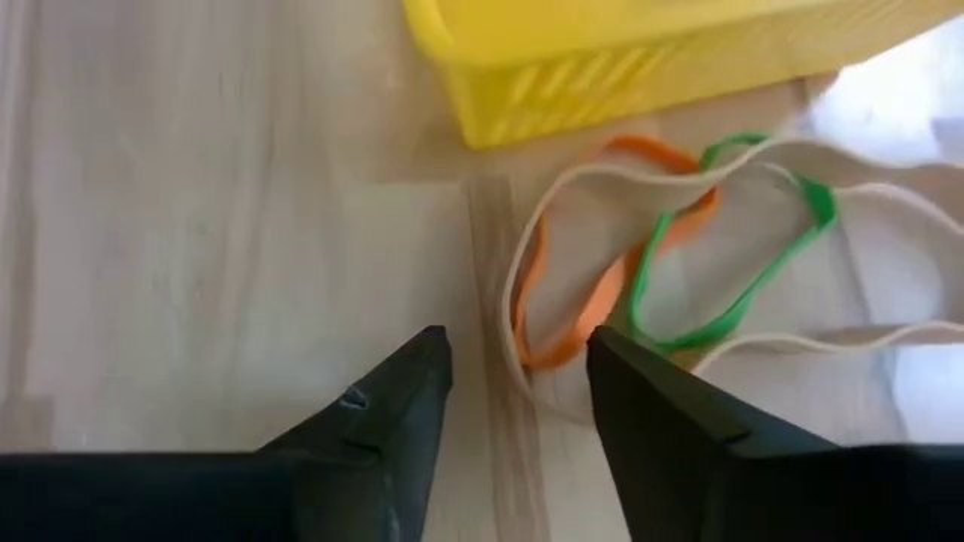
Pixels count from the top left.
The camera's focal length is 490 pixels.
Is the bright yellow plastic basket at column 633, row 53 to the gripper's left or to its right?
right
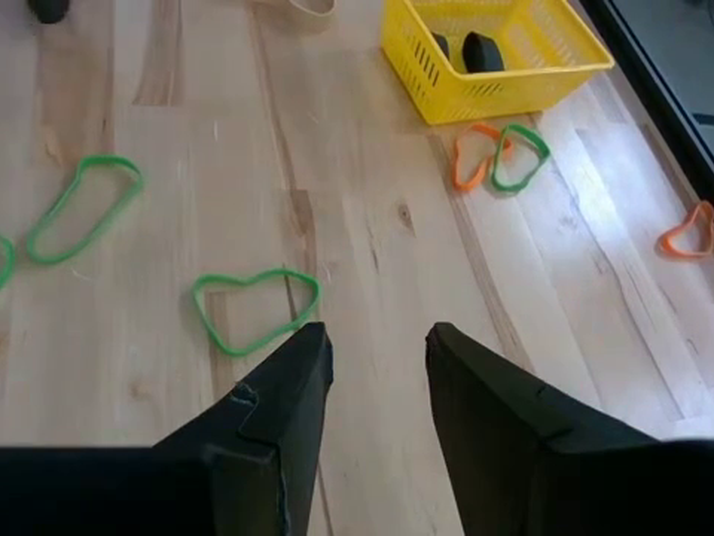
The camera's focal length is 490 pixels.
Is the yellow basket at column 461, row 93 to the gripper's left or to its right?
right
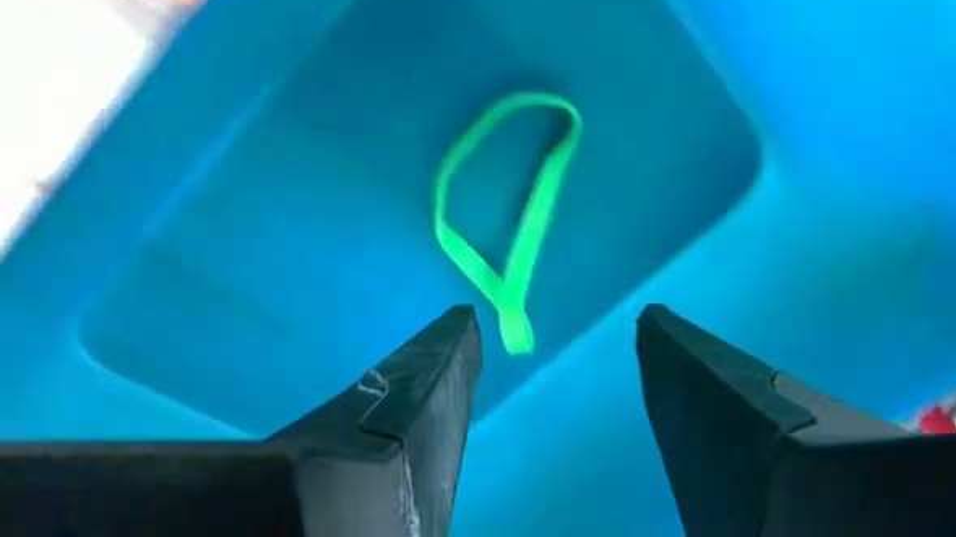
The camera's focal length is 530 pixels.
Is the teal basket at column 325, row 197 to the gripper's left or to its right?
left
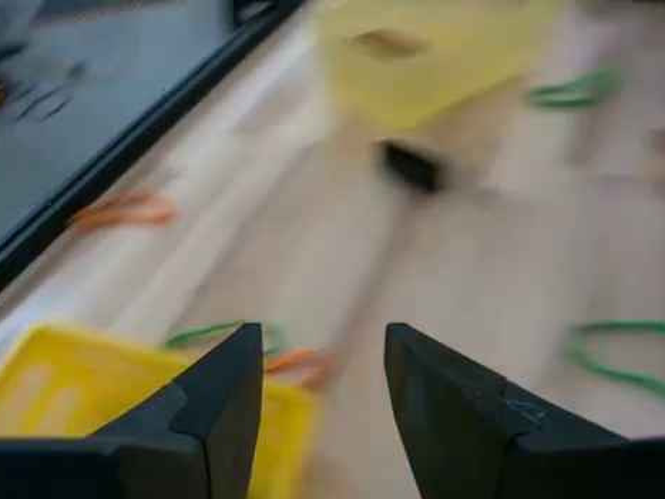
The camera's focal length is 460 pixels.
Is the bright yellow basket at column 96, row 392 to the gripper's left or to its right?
left
